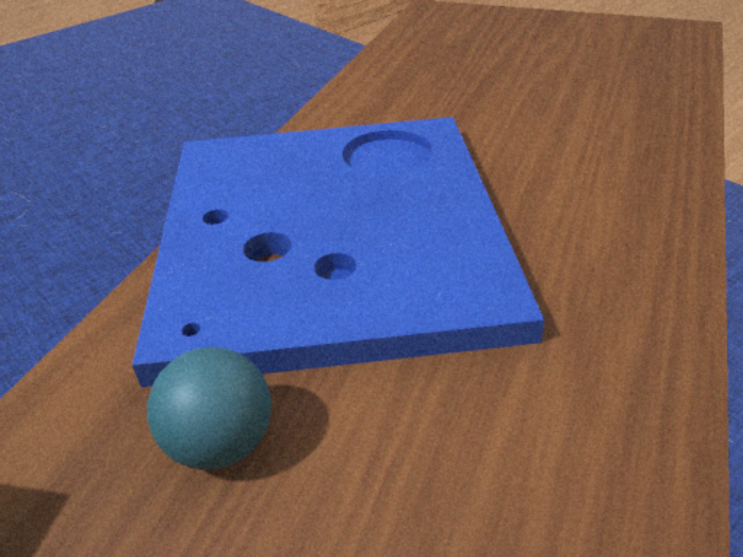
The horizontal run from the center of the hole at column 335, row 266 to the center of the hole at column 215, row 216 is 72 millimetres.
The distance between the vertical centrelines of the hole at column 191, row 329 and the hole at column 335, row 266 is 66 millimetres.
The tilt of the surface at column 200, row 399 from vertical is 56°.
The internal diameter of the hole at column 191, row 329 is 8 millimetres.
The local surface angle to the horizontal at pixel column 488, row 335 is 90°.
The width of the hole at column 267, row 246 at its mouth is 22 millimetres.
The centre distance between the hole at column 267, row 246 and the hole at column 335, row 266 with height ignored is 35 millimetres.
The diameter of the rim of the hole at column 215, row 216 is 13 millimetres.
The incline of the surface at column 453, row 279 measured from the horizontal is 0°.
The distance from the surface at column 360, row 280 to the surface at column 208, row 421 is 98 millimetres.
